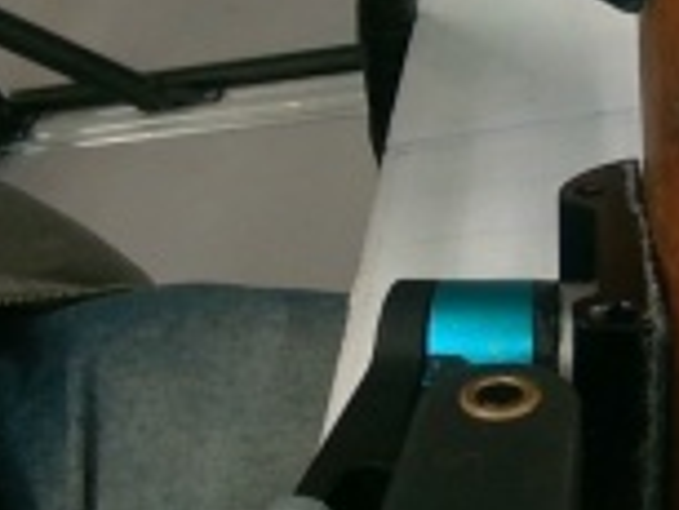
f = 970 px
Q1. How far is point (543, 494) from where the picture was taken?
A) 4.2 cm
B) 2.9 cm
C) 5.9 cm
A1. C

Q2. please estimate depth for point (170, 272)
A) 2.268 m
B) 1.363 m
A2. B

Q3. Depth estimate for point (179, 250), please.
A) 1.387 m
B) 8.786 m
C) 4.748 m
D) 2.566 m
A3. A

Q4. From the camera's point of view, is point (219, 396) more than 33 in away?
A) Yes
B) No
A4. B

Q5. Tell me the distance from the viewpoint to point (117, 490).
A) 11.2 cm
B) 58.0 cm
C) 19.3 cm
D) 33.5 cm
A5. D

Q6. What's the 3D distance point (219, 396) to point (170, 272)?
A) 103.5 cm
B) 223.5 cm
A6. A

